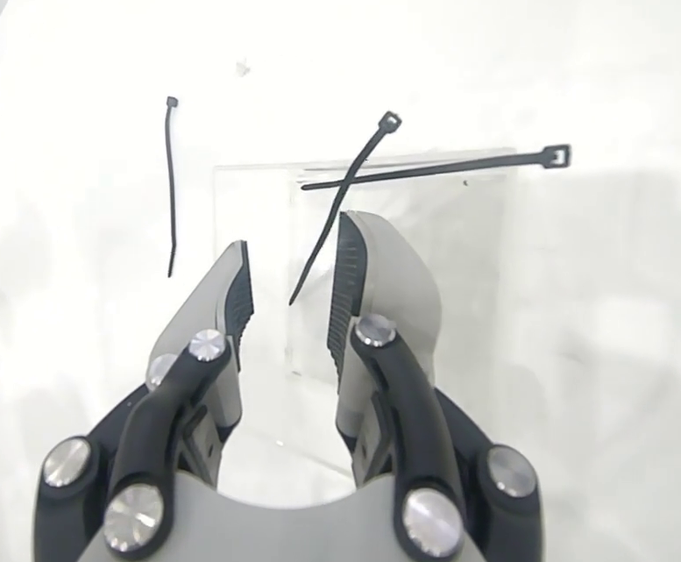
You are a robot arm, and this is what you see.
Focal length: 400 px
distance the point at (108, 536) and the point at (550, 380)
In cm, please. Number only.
12.2
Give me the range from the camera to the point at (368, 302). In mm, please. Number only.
96
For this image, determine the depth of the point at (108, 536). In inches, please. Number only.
2.2
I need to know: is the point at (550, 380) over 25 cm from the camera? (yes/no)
No
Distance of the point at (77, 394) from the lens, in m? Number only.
0.271
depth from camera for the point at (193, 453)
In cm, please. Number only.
7.5
